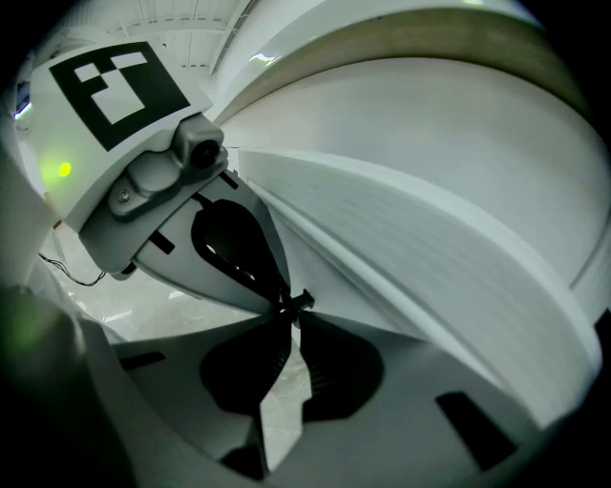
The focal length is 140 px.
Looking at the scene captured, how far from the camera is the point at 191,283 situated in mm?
68

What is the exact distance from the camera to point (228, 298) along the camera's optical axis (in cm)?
7.9

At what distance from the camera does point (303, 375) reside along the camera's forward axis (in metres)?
0.465

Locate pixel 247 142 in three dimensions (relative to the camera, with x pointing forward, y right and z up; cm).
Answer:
(24.6, -10.3, 20.2)

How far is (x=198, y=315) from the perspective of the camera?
0.581 metres

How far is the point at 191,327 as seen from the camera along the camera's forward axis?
1.799 feet

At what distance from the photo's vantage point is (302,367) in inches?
18.98

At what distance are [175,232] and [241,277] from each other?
4.8 cm

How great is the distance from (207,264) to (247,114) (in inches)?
11.20

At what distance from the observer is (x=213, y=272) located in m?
0.075

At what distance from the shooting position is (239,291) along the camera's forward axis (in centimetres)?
8.4

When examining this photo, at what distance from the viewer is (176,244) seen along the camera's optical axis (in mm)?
64

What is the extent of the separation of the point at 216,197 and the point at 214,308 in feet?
2.408

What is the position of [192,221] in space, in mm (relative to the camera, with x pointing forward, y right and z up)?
(71, -61, 12)

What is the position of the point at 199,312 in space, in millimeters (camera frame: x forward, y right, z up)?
(591, -495, -339)

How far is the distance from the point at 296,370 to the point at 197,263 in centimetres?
63.8
